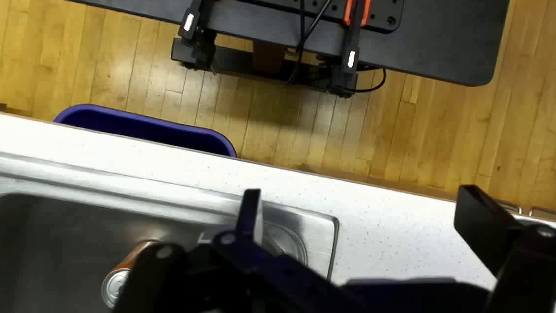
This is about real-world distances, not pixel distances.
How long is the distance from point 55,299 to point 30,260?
0.055m

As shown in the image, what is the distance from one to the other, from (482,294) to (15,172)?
44.1 cm

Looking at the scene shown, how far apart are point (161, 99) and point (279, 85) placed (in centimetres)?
41.9

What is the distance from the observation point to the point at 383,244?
1.464 ft

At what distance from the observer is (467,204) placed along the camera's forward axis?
0.147 m

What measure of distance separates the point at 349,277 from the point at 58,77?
4.014 ft

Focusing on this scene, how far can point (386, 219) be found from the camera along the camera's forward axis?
1.457ft

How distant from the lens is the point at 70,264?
17.11 inches

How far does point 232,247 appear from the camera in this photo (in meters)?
0.111

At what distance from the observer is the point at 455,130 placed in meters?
1.382

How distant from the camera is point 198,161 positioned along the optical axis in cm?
41.1

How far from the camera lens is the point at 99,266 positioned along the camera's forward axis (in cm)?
43.5

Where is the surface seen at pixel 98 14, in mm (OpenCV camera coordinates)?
(-601, -475, 1249)

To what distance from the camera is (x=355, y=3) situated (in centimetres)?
46.7

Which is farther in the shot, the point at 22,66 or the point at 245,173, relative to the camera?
the point at 22,66

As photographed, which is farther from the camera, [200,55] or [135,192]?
[200,55]

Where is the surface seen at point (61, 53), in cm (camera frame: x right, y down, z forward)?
(-72.2, -34.3, 124.7)

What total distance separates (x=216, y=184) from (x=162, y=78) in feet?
3.186

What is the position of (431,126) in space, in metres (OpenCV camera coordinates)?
(0.590, -0.115, 1.374)

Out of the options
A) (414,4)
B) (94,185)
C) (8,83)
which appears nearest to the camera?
(94,185)

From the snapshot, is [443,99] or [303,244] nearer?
[303,244]

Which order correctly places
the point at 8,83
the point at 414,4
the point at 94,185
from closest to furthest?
the point at 94,185, the point at 414,4, the point at 8,83

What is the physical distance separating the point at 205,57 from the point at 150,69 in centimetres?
83.6
